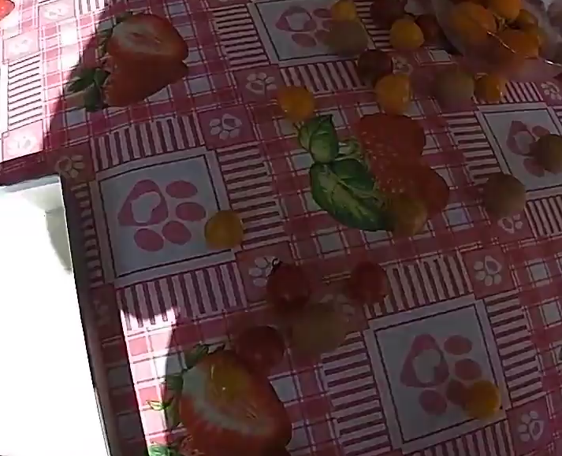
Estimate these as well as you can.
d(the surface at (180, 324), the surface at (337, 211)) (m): 0.107
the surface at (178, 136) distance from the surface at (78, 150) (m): 0.062
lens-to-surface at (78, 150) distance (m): 0.277
